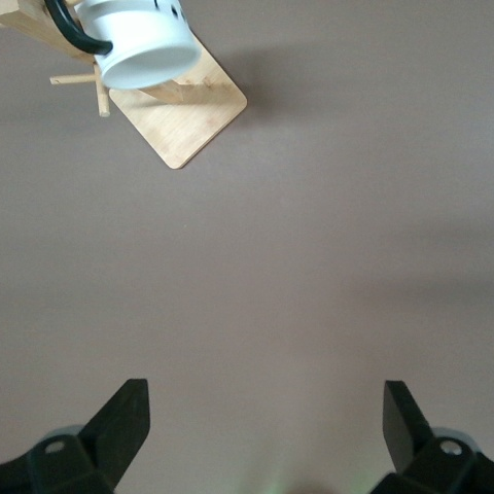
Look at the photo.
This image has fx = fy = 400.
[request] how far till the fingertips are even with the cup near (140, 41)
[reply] Close to 6.9 in.
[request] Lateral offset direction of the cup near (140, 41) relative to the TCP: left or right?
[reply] From what I can see, left.
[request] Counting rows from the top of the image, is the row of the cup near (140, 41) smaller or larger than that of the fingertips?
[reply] The row number is smaller for the cup near (140, 41).
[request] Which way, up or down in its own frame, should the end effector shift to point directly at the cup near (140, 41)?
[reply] You'd move up.
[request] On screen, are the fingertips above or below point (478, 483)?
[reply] The fingertips appear above point (478, 483) in the image.
